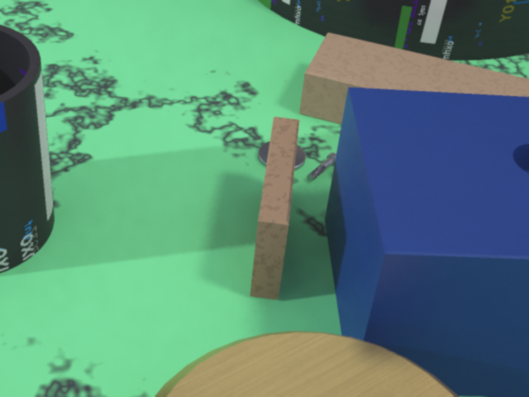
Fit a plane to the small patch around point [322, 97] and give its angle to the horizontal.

90°

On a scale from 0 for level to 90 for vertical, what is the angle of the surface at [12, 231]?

89°

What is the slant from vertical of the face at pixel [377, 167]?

90°

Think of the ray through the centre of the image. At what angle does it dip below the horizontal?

39°

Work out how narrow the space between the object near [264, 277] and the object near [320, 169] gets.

1.0 cm

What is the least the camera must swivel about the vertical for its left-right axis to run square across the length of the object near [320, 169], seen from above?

32°

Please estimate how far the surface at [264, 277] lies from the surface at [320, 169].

6.9 cm

